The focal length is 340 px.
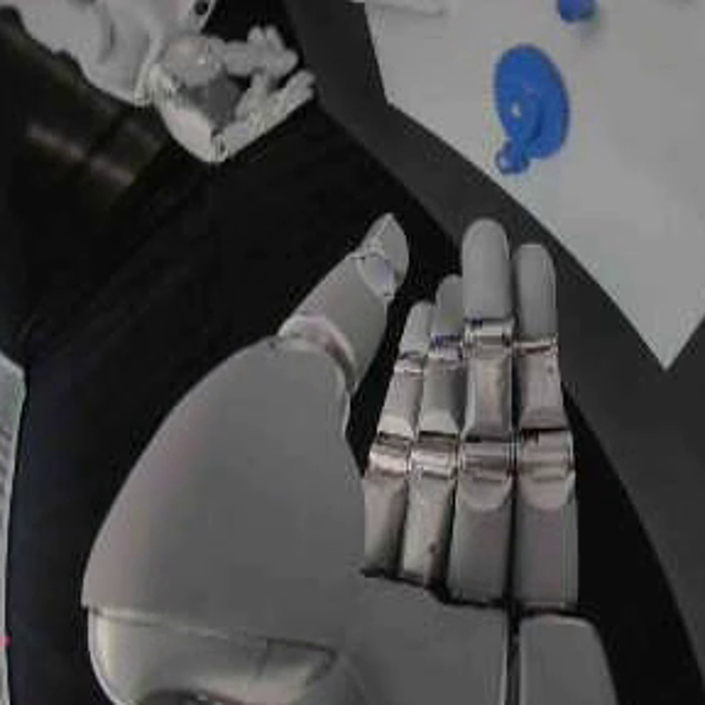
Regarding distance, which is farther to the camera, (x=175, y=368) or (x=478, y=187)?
(x=175, y=368)

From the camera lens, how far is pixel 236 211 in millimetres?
1013

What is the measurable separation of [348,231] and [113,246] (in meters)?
0.988

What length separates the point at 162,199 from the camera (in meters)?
1.082

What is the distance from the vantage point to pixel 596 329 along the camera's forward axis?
0.241m

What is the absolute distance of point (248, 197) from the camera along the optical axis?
1.017m

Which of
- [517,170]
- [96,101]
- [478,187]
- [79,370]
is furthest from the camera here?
[79,370]

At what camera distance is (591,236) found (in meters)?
0.195

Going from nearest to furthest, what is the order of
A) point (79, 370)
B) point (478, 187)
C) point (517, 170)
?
point (517, 170)
point (478, 187)
point (79, 370)

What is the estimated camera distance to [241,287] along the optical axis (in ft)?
2.935

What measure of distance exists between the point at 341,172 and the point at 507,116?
794mm

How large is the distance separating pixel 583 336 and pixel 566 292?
0.036 metres

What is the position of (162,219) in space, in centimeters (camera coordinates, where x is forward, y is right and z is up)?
(112.9, -72.3, 42.5)

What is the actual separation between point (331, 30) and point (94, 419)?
118.7 centimetres

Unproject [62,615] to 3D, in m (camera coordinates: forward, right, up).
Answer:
(0.742, -1.019, -0.731)

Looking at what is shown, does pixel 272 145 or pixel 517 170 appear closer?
pixel 517 170

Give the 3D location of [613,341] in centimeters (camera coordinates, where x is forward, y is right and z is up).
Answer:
(22.4, 21.0, 1.1)

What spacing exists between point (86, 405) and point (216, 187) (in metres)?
0.814

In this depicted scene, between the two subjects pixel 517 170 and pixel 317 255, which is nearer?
pixel 517 170

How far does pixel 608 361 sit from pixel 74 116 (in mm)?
1392

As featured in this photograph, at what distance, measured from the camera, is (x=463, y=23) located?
19.4 cm

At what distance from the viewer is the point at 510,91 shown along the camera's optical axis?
0.593 feet

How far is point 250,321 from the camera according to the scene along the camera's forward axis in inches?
33.22
